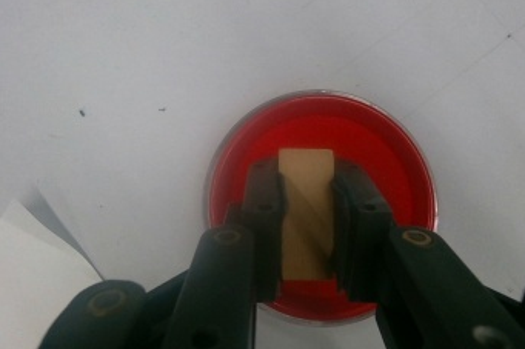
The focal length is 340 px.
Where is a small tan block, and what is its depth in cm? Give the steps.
Pixel: (305, 212)
Edge pixels: (306, 149), (306, 280)
Apparent size = 280 - 149 = 131 px
True size ≈ 3.7 cm
Distance = focal length * true size / apparent size = 340 * 3.7 / 131 = 9.6 cm
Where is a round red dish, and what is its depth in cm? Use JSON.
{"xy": [388, 154], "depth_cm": 11.7}
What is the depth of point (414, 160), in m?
0.114
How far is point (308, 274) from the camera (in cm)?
9.2
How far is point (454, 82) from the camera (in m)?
0.134
